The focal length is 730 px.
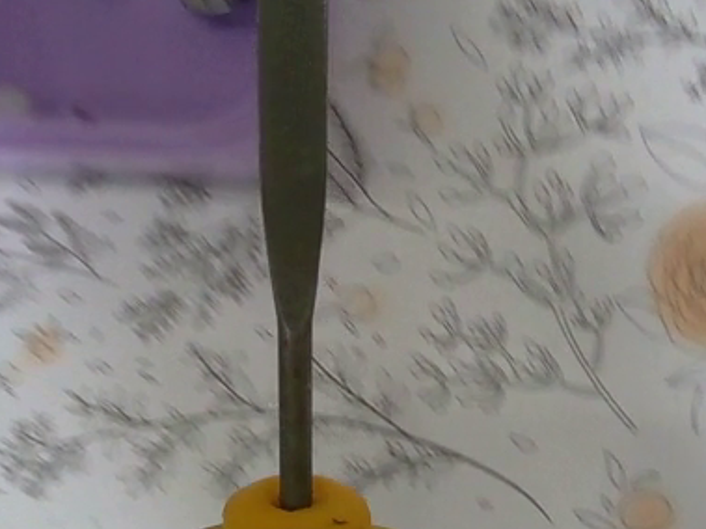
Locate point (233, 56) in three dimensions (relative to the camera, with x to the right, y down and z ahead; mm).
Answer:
(-35, -60, 211)

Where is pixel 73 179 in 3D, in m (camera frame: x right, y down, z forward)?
(-0.085, -0.026, 0.214)

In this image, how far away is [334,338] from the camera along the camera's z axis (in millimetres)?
205

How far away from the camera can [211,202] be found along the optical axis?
21.1cm

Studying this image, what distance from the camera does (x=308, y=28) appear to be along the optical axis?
0.250 ft

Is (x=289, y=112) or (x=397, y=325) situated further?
(x=397, y=325)

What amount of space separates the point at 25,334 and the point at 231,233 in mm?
71

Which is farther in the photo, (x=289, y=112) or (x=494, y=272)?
(x=494, y=272)

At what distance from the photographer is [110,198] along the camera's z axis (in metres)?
0.21

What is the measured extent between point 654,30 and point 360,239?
0.10m

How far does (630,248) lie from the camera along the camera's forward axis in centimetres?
20.1

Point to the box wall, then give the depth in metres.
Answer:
(40, 60), 0.216 metres

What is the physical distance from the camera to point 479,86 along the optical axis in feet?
0.68

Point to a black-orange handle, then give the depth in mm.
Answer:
(297, 528), 81 mm

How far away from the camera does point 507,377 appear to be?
0.660 ft

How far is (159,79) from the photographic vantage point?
0.697ft

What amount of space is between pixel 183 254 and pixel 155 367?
0.03 m

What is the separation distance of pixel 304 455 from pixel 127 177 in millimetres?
149
